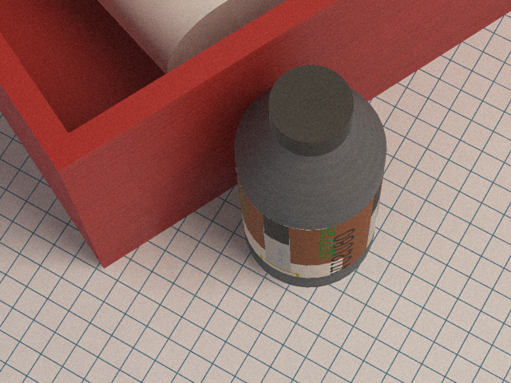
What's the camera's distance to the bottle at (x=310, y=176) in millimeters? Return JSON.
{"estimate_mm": 497}
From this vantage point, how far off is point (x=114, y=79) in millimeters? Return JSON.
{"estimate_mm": 630}
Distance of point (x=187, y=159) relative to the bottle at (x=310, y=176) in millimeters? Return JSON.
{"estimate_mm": 74}
